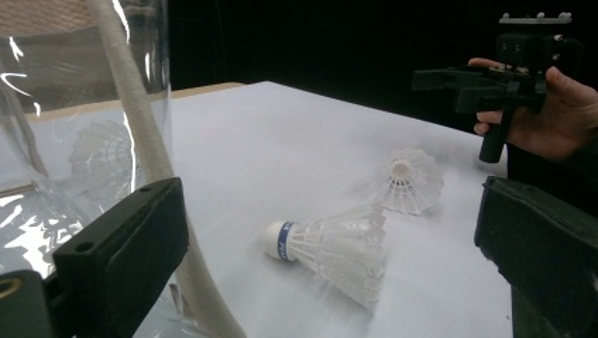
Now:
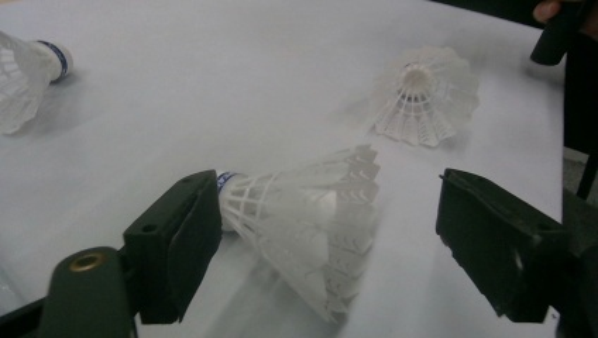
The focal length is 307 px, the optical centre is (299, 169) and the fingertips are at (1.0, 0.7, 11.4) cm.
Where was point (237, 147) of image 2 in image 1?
[282, 211]
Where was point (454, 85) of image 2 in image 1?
[427, 173]
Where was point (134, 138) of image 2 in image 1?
[210, 204]
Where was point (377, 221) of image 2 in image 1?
[385, 258]
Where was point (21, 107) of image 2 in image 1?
[125, 182]
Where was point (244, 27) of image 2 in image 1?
[274, 131]
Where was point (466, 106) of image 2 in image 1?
[436, 186]
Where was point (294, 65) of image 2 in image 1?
[313, 159]
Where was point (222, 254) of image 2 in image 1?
[284, 277]
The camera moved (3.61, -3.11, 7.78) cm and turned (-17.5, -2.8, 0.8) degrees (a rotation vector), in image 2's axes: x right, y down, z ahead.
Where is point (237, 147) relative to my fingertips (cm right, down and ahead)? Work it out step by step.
In image 1: (282, 211)
Lens distortion: small
Corrected for the turn = (282, 211) rotated by (17.5, 2.8, -0.8) degrees = (297, 117)
Disparity in x = 297 − 237 = 60 px
Pixels from centre = 297 − 299 = -2 px
Depth = (focal length × move right − pixels from centre × move ahead) ÷ disparity = (307 × 3.61 − (-2) × 7.78) ÷ 60 = (1108.27 − (-15.56)) ÷ 60 = 1123.83 ÷ 60 = 18.7 cm
Right of the camera = (x − centre x) × depth ÷ focal length = (237 − 299) × 18.7 ÷ 307 = -3.8 cm
Down from the camera = (y − centre y) × depth ÷ focal length = (147 − 169) × 18.7 ÷ 307 = -1.3 cm
Offset = (right, down, depth) − fingertips = (-3.8, -1.3, 18.7) − (1.0, 0.7, 11.4) = (-4.8, -2.0, 7.3) cm
Would closing now pinch that exact spot? no
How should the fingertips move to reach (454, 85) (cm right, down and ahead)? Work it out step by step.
In image 1: (427, 173)
Lens distortion: small, but the shift is too small to rely on once the turn is undone
Depth ≈ 19.5 cm
Right of the camera = (x − centre x) × depth ÷ focal length = (454 − 299) × 19.5 ÷ 307 = 9.8 cm
Down from the camera = (y − centre y) × depth ÷ focal length = (85 − 169) × 19.5 ÷ 307 = -5.3 cm
Offset = (right, down, depth) − fingertips = (9.8, -5.3, 19.5) − (1.0, 0.7, 11.4) = (8.8, -6.0, 8.1) cm
Would closing now pinch that exact spot? no
